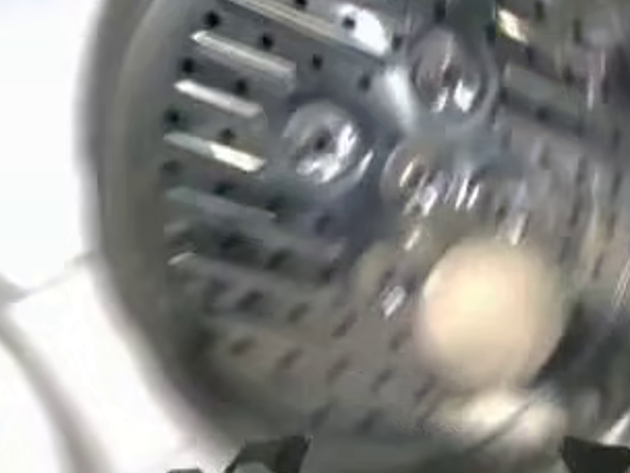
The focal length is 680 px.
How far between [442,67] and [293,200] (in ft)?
0.339

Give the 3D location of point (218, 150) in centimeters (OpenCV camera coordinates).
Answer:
(-4.5, -4.1, 33.9)

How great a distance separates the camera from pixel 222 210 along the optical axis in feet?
1.124

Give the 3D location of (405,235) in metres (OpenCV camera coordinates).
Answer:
(0.048, 0.000, 0.357)

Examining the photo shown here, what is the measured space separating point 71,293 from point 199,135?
0.601ft

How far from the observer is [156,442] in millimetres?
477

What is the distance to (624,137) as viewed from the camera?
0.368 m

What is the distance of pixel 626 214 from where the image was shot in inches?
14.50

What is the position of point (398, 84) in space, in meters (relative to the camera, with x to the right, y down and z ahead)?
(0.044, -0.077, 0.351)

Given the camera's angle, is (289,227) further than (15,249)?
No

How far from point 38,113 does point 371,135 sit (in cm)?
22.7

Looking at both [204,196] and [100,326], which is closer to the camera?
[204,196]

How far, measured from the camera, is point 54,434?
0.454 meters

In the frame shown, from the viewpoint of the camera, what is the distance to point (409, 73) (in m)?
0.351

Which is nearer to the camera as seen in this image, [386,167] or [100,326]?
[386,167]

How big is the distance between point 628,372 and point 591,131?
0.134 meters

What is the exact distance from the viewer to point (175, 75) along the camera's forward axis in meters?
0.328

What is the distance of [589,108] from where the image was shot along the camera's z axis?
14.35 inches

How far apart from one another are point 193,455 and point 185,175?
234 mm

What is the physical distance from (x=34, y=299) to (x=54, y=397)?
0.211 ft

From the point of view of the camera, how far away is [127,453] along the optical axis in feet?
1.548
